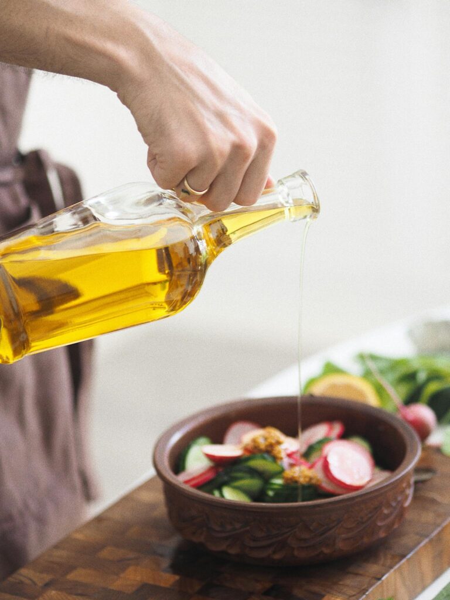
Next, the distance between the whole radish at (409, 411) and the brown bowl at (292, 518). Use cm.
24.6 cm

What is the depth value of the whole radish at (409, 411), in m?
0.942 m

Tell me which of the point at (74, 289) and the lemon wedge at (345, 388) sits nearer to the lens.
the point at (74, 289)

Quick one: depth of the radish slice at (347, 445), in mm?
793 mm

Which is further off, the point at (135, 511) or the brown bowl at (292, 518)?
the point at (135, 511)

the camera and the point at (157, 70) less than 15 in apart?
no

